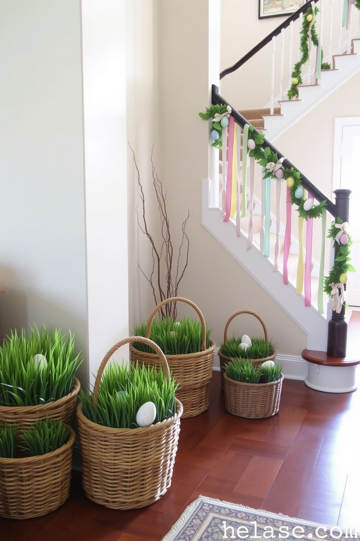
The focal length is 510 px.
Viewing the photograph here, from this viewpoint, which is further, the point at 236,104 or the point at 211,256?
the point at 236,104

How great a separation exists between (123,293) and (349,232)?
1451mm

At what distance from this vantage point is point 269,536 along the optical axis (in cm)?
166

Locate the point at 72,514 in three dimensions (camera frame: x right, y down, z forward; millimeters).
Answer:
(-378, 858, 1784)

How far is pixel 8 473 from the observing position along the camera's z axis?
167cm

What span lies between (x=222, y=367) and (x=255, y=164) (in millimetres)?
2070

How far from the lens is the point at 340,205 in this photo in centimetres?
302

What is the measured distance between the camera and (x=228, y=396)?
2.72 meters

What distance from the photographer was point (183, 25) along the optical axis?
3404 millimetres

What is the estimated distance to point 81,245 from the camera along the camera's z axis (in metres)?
2.01

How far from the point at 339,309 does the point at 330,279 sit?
188mm

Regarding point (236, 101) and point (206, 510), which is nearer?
point (206, 510)

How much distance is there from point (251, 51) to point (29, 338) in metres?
4.10

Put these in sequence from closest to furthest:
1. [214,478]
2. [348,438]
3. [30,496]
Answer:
[30,496]
[214,478]
[348,438]

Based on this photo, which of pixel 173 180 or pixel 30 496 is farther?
pixel 173 180

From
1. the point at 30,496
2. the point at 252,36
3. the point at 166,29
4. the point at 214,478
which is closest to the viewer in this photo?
the point at 30,496

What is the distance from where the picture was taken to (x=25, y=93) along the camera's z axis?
2.03m

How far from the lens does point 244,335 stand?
308 cm

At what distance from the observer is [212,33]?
134 inches

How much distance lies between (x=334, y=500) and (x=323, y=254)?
1.63 m

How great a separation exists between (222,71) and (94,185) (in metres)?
4.05

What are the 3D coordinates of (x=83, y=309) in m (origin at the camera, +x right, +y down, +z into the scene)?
(-0.39, 0.16, 2.04)

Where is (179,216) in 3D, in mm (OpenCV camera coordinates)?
(-6, -378, 3549)
